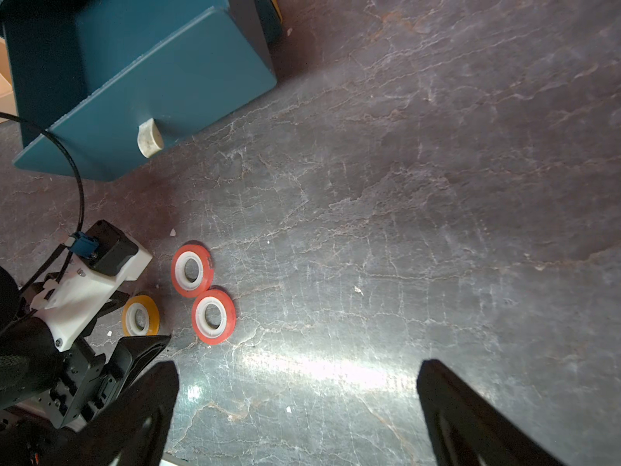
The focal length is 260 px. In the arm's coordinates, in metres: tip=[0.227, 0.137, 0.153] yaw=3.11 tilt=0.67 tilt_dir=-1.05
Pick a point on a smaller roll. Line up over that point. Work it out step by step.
Smaller roll: pixel (211, 335)
Where the gripper would land: (358, 305)
Error right in the picture: about -0.152 m
Error up in the picture: about -0.040 m
Picture right, in the arm's axes = (cos(yaw), sin(yaw)) = (cos(3.11), sin(3.11)) = (-1.000, 0.032)
Picture up, in the arm's axes = (-sin(yaw), cos(yaw)) = (-0.032, -1.000)
Move = error right * picture right + error up * picture up = -0.152 * (-1.000, 0.032) + (-0.040) * (-0.032, -1.000) = (0.153, 0.035) m
Goal = tip + move = (0.227, 0.137) + (0.153, 0.035) = (0.380, 0.172) m
Length of the move = sqrt(0.153^2 + 0.035^2) = 0.157 m
Lined up before moving (within 0.02 m)? 0.157 >= 0.02, so no
